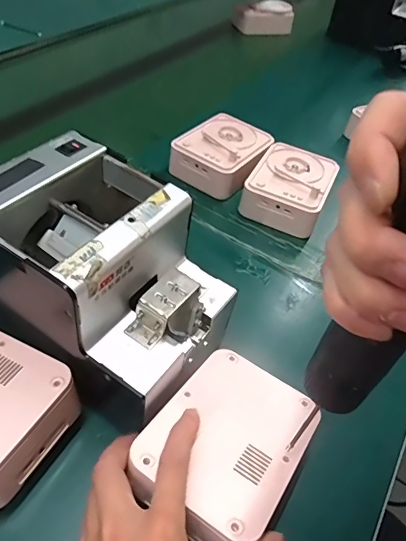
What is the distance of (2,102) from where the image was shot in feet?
2.717

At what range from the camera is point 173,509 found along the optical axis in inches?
9.34

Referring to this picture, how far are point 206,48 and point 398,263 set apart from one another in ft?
3.425

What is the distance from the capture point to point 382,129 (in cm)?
15.5

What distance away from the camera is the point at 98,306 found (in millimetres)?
323

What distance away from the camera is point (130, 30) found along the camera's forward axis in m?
1.066

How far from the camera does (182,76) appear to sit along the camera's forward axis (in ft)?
3.389

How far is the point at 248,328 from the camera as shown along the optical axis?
47.2cm

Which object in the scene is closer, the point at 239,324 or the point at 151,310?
the point at 151,310

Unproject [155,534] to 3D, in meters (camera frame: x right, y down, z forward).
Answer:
(-0.026, 0.142, 0.225)

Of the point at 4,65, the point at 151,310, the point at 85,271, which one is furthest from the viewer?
the point at 4,65

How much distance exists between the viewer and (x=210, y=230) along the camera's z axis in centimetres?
52.2

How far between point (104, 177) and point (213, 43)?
84.5cm

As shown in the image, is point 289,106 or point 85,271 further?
point 289,106

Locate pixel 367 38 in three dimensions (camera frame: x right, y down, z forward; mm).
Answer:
(358, -506, 976)

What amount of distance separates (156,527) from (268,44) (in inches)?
42.08

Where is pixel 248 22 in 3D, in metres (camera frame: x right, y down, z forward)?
(0.104, -0.571, 1.037)

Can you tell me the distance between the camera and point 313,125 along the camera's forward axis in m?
1.058

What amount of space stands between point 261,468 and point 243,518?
36 mm

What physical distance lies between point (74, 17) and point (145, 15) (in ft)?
0.905

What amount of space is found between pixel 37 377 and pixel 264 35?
3.278 feet

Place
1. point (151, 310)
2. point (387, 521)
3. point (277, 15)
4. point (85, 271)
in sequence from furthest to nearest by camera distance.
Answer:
point (277, 15) → point (387, 521) → point (151, 310) → point (85, 271)

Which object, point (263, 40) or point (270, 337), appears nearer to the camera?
point (270, 337)
